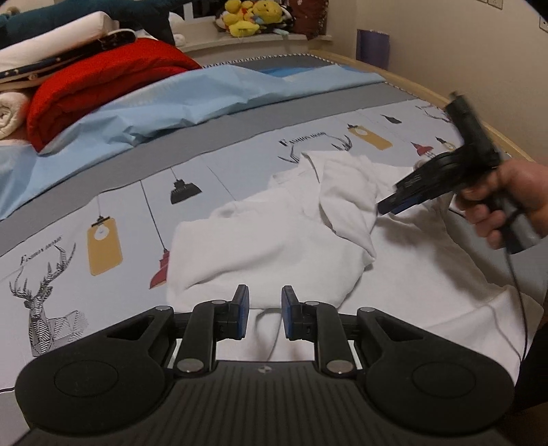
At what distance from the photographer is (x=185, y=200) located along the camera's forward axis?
1.361 ft

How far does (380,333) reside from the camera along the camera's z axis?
7.3 cm

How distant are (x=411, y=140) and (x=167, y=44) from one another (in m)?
0.810

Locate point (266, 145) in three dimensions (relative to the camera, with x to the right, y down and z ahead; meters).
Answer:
(-0.002, -0.178, 0.524)

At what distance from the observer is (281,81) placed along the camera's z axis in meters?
0.748

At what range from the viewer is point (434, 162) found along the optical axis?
0.218 m

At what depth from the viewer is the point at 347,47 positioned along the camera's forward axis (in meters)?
1.196

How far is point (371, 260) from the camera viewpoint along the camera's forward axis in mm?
295

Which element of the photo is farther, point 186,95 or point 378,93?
point 378,93

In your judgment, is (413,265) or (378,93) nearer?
(413,265)

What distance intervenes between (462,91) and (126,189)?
57.39 inches

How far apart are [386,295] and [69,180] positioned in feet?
2.286

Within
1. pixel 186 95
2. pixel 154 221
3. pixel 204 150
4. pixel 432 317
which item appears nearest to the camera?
pixel 432 317

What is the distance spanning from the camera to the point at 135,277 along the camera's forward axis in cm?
31.3

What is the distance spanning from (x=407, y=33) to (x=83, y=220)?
1.650m

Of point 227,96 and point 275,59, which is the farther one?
point 275,59

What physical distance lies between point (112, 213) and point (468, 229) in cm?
64.9

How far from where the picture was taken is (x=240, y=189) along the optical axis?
43.1cm

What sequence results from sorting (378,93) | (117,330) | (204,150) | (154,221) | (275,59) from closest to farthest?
1. (117,330)
2. (154,221)
3. (204,150)
4. (378,93)
5. (275,59)

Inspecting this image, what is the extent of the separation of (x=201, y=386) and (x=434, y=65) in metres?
1.557

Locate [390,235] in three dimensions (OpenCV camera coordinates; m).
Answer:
(0.180, 0.008, 0.342)

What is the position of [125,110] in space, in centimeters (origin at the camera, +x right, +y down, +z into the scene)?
(-36.9, -31.0, 53.7)

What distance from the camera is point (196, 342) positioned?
71 mm
